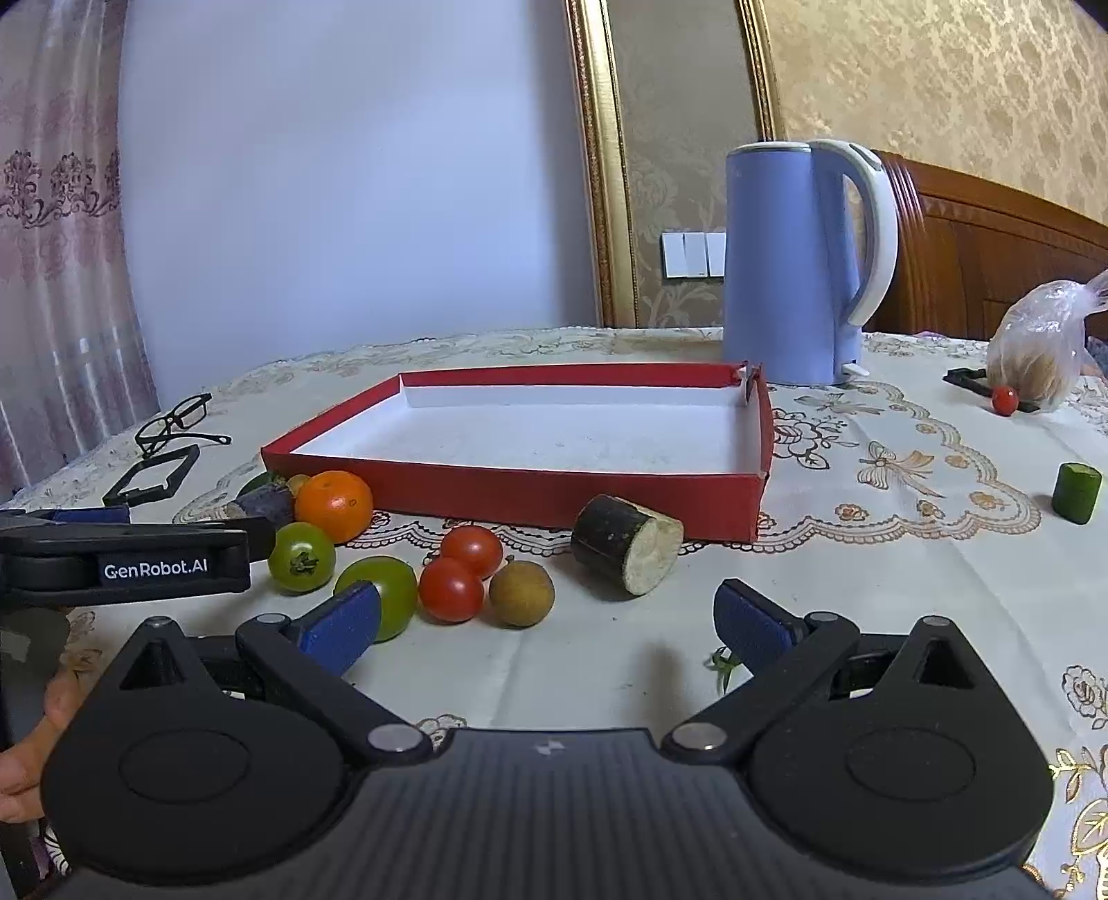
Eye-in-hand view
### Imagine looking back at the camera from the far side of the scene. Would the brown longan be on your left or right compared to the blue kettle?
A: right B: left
A

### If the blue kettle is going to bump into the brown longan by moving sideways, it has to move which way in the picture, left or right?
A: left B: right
A

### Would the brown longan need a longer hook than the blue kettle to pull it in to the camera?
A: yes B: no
B

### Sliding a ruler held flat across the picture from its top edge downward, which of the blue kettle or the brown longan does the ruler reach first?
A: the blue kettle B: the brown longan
A

